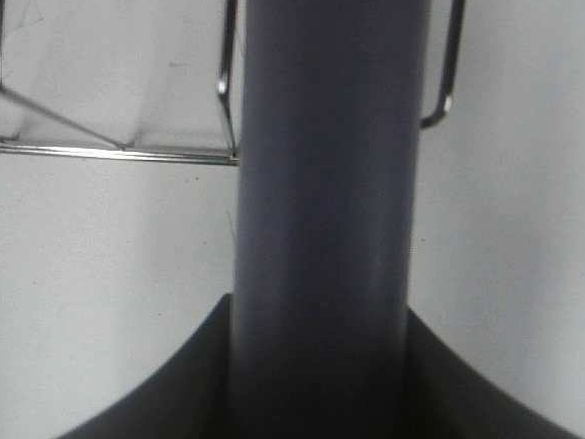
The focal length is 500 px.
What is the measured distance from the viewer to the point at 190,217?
19.6 centimetres

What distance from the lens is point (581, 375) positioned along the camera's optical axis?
221 mm

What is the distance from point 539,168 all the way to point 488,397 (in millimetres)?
160

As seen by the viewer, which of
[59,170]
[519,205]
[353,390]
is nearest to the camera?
[353,390]

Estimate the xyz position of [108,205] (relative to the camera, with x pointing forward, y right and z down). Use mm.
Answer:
(192, -69, -5)

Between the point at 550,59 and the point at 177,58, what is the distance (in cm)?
15.0

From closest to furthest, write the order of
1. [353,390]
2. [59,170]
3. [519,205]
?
[353,390] → [59,170] → [519,205]

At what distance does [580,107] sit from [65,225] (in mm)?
211

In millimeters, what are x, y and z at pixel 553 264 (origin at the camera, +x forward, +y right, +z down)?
(215, 110, 19)

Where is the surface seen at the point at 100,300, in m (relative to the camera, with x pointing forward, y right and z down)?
(0.195, -0.072, 0.030)

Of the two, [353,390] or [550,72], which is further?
[550,72]

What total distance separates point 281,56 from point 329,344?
57mm

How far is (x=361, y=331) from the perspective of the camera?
0.319 feet

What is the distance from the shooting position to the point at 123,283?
0.642ft

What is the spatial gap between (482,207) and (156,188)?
0.132 m

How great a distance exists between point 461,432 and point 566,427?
0.194 meters

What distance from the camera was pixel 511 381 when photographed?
0.714ft

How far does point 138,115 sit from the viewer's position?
0.622 feet

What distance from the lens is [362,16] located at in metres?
0.097

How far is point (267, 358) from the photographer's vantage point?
97 mm

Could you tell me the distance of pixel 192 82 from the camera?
0.626 feet

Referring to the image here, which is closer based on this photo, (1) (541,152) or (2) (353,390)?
(2) (353,390)
